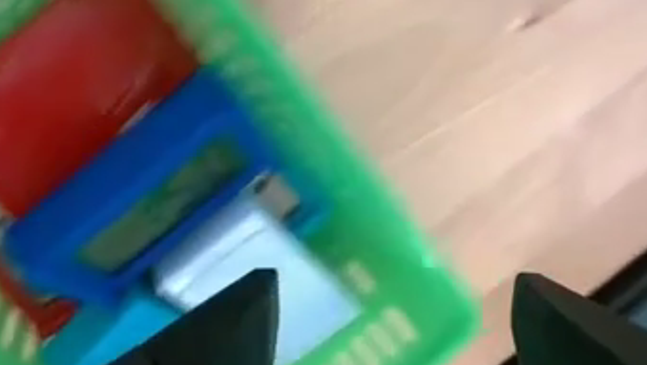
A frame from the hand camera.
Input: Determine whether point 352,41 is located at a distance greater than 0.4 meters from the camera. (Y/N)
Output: N
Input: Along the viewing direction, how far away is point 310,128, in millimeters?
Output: 151
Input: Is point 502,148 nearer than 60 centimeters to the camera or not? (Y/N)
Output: Y
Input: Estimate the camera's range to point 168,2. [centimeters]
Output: 16.0
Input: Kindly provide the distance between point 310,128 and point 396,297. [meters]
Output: 0.072
